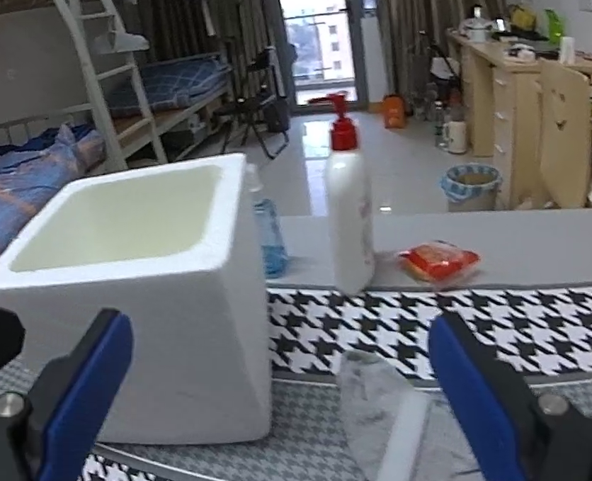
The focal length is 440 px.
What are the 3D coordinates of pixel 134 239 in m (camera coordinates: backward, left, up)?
(-0.379, 0.147, 0.000)

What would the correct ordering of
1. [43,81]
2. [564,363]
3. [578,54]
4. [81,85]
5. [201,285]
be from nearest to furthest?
[201,285]
[564,363]
[578,54]
[43,81]
[81,85]

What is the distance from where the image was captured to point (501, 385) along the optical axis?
83 mm

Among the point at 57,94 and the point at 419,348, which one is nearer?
the point at 419,348

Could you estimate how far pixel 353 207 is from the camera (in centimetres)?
38.7

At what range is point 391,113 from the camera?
10.593ft

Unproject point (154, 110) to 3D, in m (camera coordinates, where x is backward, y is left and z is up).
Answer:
(-2.969, 1.038, 0.945)

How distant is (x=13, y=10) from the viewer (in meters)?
2.176

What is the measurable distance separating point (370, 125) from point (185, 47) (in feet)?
6.110

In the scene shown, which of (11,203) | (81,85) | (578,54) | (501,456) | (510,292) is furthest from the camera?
(81,85)

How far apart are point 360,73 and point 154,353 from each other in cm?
385.4

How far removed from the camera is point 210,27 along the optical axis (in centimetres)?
315.8

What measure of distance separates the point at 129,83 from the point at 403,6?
2.358 m

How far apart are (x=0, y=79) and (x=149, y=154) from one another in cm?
117.9

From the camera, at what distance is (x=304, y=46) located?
3.730 m

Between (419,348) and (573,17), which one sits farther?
(573,17)

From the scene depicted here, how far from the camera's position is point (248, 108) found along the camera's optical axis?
2.988 metres

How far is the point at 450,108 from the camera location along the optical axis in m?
2.717

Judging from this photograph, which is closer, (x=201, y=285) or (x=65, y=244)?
(x=201, y=285)

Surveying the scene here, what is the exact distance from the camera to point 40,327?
0.232 meters

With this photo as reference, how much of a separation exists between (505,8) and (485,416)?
12.675 ft

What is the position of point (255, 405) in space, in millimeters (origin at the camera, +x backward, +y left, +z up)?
(-273, 26, -110)
